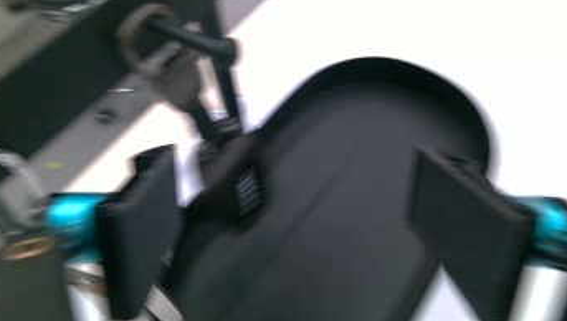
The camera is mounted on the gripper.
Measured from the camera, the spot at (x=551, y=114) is 11 inches away.
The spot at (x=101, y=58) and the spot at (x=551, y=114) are 13 inches apart.
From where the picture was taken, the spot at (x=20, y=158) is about 4 inches away.
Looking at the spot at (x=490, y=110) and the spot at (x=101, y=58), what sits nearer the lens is the spot at (x=101, y=58).
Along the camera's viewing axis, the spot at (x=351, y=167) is 11 inches out.
